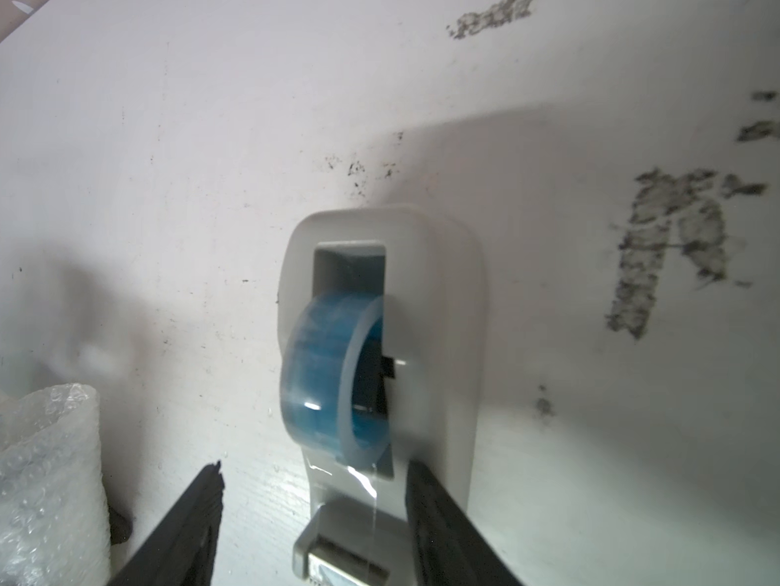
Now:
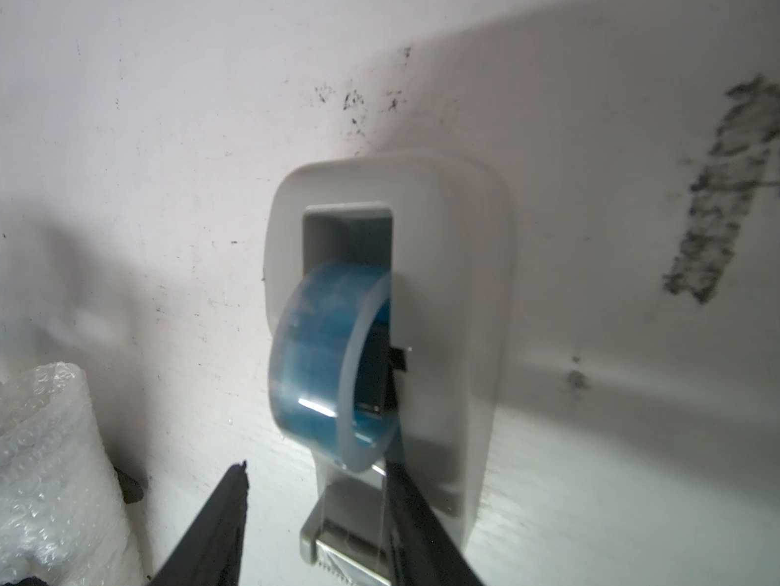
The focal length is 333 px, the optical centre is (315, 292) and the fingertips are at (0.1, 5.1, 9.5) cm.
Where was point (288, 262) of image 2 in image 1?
[300, 287]
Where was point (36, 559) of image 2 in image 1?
out of view
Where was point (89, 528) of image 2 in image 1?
[76, 559]
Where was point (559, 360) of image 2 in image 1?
[528, 387]
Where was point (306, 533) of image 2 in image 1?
[299, 546]
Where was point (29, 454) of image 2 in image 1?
[39, 464]
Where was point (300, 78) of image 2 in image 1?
[313, 150]
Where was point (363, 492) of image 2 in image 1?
[354, 509]
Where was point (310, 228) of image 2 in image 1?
[319, 261]
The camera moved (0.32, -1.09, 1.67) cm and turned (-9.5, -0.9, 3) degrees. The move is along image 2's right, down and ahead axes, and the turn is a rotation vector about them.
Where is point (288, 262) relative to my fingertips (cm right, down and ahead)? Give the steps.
Same point in image 1: (300, 287)
Lens distortion: small
With the camera's turn undone = (300, 287) rotated by (9.5, 0.9, -3) degrees = (303, 232)
Shift in y = 232 - 262 = -30 px
Pixels from centre = 232 - 292 = -60 px
Depth = (focal length * move down - pixels from centre * move ahead) / shift = (333 * (-1.09) - (-60) * 1.67) / (-30) = (-362.97 - (-100.2)) / (-30) = -262.77 / (-30) = 8.8 cm
Right of the camera = (x - centre x) * depth / focal length = (288 - 315) * 8.8 / 333 = -0.7 cm
Down from the camera = (y - centre y) * depth / focal length = (262 - 292) * 8.8 / 333 = -0.8 cm
From the fingertips = (right, down, depth) - fingertips = (-0.7, -0.8, 8.8) - (0.1, 5.1, 9.5) = (-0.8, -5.9, -0.7) cm
Between the fingers? no
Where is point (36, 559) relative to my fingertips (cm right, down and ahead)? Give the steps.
Same point in image 1: out of view, so can't triangulate
Depth: about 17.8 cm
Right of the camera: about -14.9 cm
Down from the camera: about 13.3 cm
From the fingertips = (right, down, depth) - fingertips = (-14.9, 13.3, 17.8) - (0.1, 5.1, 9.5) = (-15.0, 8.2, 8.3) cm
Between the fingers? no
